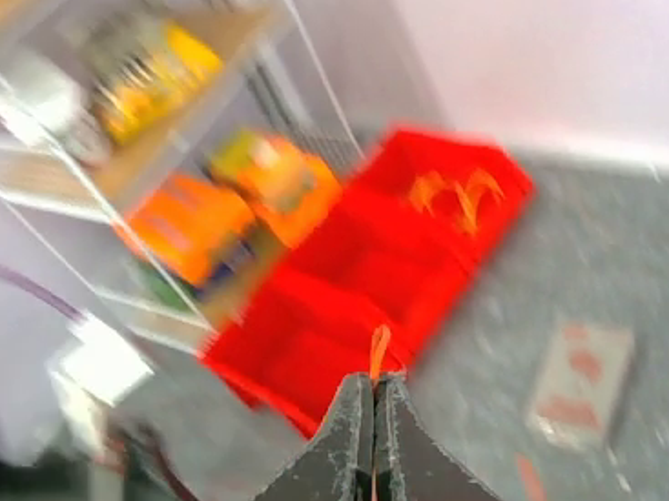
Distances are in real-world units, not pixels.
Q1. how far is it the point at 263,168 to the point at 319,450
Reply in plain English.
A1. distance from the point at 263,168 to the point at 319,450 is roughly 76.0 centimetres

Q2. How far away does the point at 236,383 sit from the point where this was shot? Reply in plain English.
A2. As far as I can tell, the point at 236,383 is 71.0 centimetres from the camera.

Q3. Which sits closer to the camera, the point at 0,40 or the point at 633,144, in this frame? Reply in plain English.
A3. Of the point at 0,40 and the point at 633,144, the shallower in depth is the point at 0,40.

